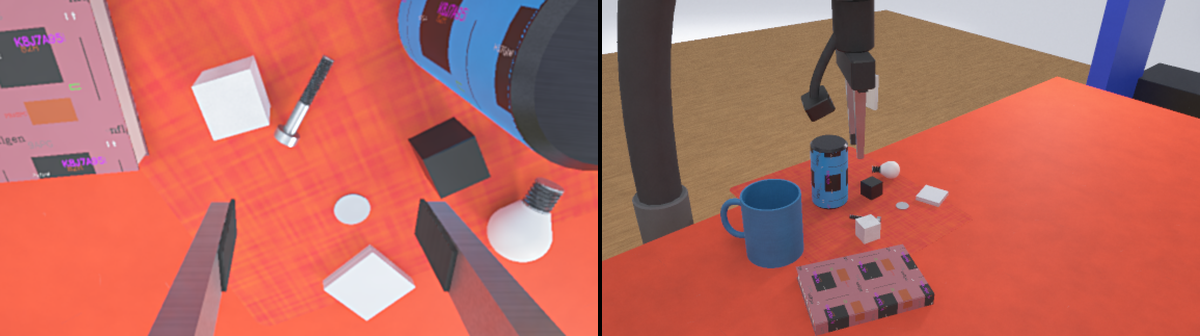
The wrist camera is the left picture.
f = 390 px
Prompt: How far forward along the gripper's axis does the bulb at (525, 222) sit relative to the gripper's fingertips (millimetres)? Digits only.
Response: 121

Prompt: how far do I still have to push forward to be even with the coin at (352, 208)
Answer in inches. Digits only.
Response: 5.7

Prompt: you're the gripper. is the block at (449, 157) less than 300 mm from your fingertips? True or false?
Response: True.

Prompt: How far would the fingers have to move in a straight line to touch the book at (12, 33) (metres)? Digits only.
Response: 0.192

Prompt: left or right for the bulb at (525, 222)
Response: right

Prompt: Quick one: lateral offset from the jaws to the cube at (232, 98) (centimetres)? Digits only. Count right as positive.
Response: -3.6

